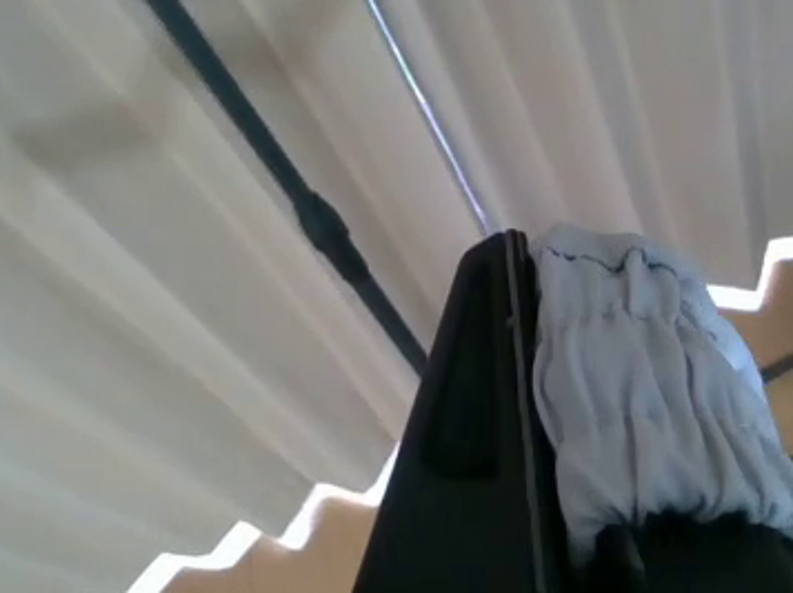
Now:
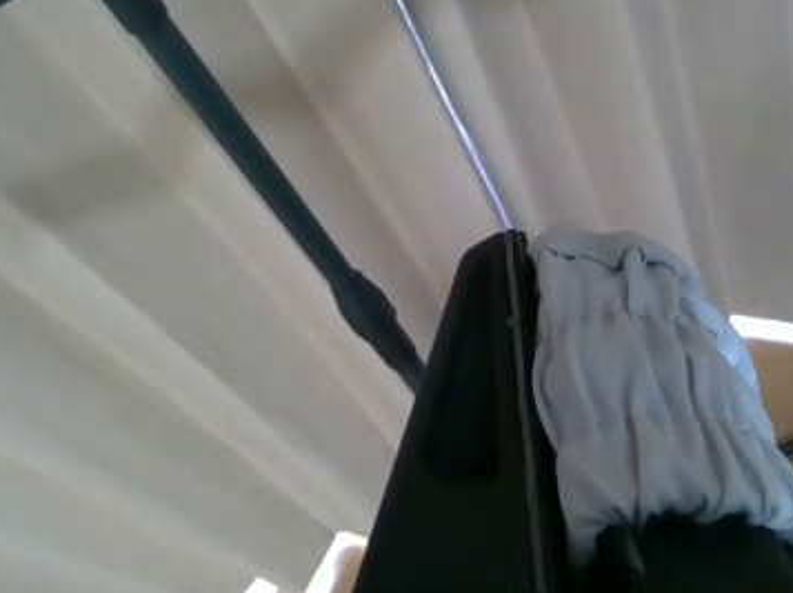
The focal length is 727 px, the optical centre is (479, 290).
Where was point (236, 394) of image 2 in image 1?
[218, 338]
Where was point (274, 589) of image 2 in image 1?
[256, 533]
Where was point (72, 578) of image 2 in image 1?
[66, 516]
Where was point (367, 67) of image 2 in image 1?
[331, 34]
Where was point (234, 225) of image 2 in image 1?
[214, 176]
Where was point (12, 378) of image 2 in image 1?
[14, 316]
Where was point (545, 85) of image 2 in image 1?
[492, 53]
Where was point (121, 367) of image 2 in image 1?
[112, 309]
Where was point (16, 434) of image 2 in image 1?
[17, 371]
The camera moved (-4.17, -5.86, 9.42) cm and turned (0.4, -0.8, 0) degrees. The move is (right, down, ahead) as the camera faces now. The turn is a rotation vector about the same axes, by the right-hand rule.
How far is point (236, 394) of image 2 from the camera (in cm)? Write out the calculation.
Same point in image 1: (218, 338)
Lens distortion: small
Without the rotation = (218, 338) rotated by (-0.4, 0.8, 0) degrees = (229, 343)
Disparity in y = 343 - 394 = -51 px
Pixels from centre = 343 - 290 = 53 px
Depth = (focal length × move down - pixels from centre × move ahead) / disparity = (727 × (-5.86) - 53 × 9.42) / (-51) = (-4260.22 - 499.26) / (-51) = -4759.48 / (-51) = 93.3 cm
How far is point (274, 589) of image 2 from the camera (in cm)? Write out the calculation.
Same point in image 1: (256, 533)
Lens distortion: small
Without the rotation = (256, 533) rotated by (-0.4, 0.8, 0) degrees = (267, 538)
Disparity in y = 538 - 589 = -51 px
Pixels from centre = 538 - 290 = 248 px
Depth = (focal length × move down - pixels from centre × move ahead) / disparity = (727 × (-5.86) - 248 × 9.42) / (-51) = (-4260.22 - 2336.16) / (-51) = -6596.38 / (-51) = 129.3 cm
